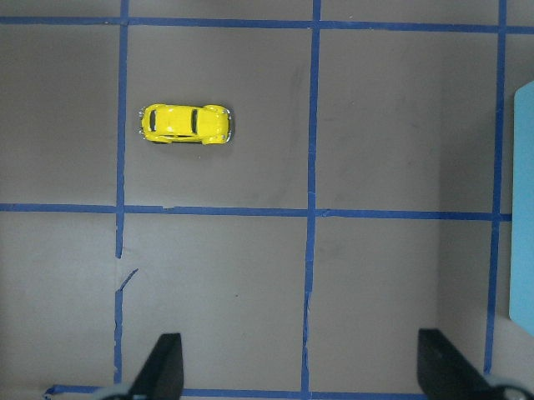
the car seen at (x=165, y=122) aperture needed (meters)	0.043
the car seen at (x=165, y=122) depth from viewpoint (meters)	0.466
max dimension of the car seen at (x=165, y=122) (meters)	0.111
